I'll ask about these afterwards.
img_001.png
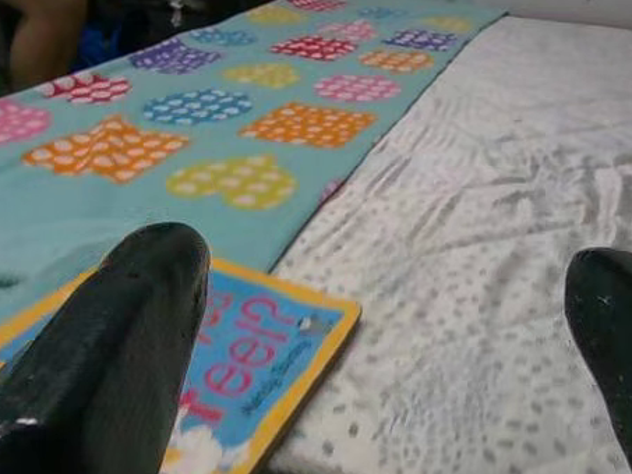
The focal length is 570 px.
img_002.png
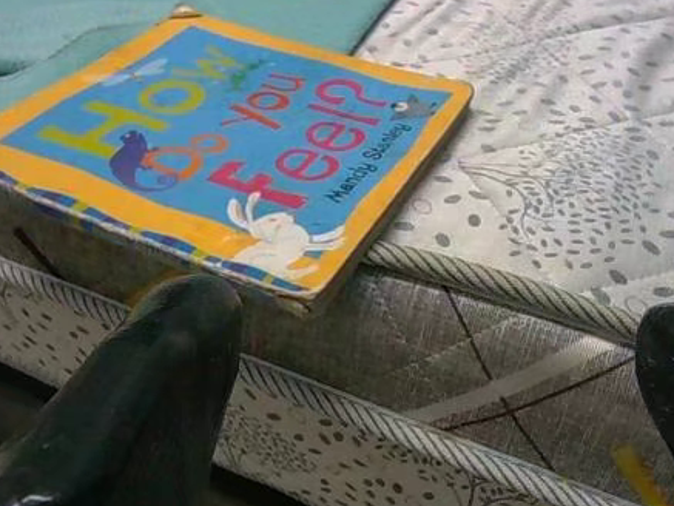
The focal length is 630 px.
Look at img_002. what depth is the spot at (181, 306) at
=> About 8.5 centimetres
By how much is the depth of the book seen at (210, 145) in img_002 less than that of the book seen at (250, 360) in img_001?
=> 5.1 centimetres
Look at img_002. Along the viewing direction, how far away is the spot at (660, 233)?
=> About 24.0 centimetres
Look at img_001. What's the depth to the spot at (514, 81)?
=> About 84.7 centimetres
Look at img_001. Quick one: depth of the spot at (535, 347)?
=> About 34.9 centimetres
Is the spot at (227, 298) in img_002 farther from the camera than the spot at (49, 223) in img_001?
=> No
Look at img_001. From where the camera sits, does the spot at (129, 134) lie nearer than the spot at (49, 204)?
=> No
